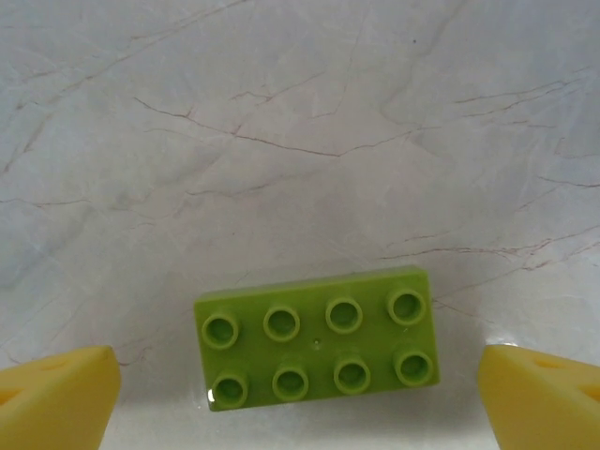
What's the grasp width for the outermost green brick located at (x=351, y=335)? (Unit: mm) 31
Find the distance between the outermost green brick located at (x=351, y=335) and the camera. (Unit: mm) 97
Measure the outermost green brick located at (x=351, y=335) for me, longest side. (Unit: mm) 62
